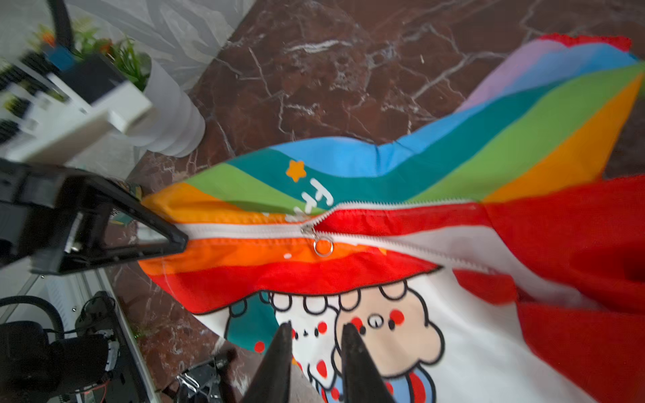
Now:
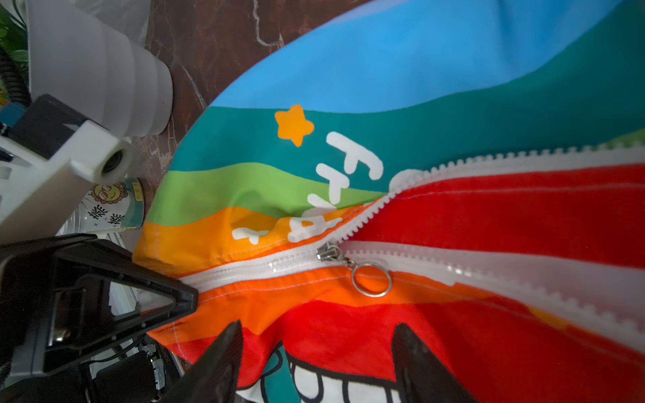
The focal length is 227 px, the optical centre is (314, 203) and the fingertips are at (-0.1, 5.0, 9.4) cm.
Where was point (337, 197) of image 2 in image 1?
[309, 211]
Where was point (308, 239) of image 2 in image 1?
[296, 221]
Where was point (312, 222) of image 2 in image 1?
[297, 215]
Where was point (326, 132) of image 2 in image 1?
[310, 178]
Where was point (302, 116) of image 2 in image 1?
[302, 167]
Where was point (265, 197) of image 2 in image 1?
[268, 202]
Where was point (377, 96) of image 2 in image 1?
[339, 171]
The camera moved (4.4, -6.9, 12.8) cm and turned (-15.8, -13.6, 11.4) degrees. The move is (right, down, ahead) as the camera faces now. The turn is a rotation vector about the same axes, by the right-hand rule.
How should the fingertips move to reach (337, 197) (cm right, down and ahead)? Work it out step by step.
In image 1: (309, 211)
Lens distortion: small
Without the rotation = (309, 211) rotated by (15.8, 13.6, -11.4) degrees = (360, 142)
Shift in y = 142 - 197 = -55 px
Pixels from centre = 142 - 203 = -61 px
Depth = (focal length * move down - pixels from centre * move ahead) / shift = (227 * (-6.9) - (-61) * 12.8) / (-55) = (-1566.3 - (-780.8)) / (-55) = -785.5 / (-55) = 14.3 cm
Right of the camera = (x - centre x) * depth / focal length = (337 - 314) * 14.3 / 227 = 1.4 cm
Down from the camera = (y - centre y) * depth / focal length = (197 - 203) * 14.3 / 227 = -0.4 cm
From the fingertips = (right, down, depth) - fingertips = (1.4, -0.4, 14.3) - (-0.1, 5.0, 9.4) = (1.5, -5.4, 4.9) cm
Between the fingers? no
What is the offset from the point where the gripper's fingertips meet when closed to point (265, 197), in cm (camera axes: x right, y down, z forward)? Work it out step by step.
In image 1: (268, 202)
Lens distortion: small
Without the rotation = (268, 202) rotated by (15.8, 13.6, -11.4) degrees = (316, 143)
Shift in y = 143 - 197 = -54 px
Pixels from centre = 143 - 203 = -60 px
Depth = (focal length * move down - pixels from centre * move ahead) / shift = (227 * (-6.9) - (-60) * 12.8) / (-54) = (-1566.3 - (-768)) / (-54) = -798.3 / (-54) = 14.8 cm
Right of the camera = (x - centre x) * depth / focal length = (265 - 314) * 14.8 / 227 = -3.2 cm
Down from the camera = (y - centre y) * depth / focal length = (197 - 203) * 14.8 / 227 = -0.4 cm
From the fingertips = (right, down, depth) - fingertips = (-3.2, -0.4, 14.8) - (-0.1, 5.0, 9.4) = (-3.1, -5.4, 5.4) cm
Between the fingers? no
